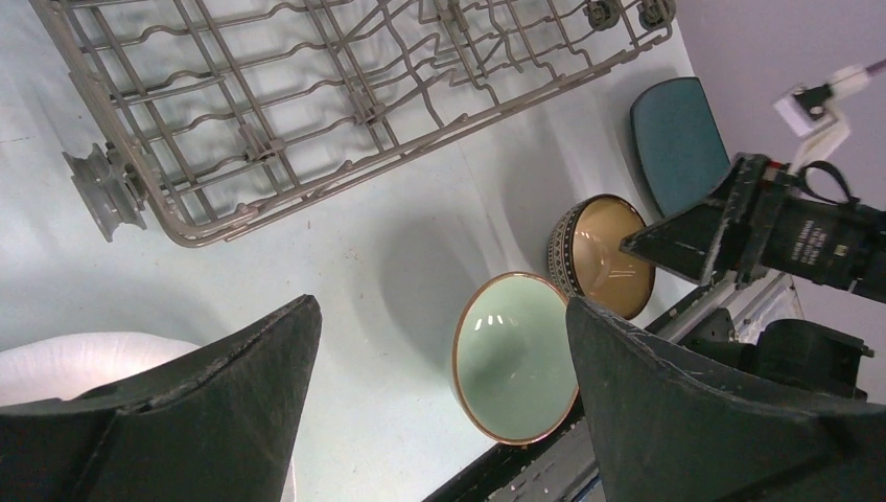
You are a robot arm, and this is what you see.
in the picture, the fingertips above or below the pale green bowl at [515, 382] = above
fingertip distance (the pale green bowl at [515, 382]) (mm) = 233
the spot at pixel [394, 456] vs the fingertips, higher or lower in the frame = lower
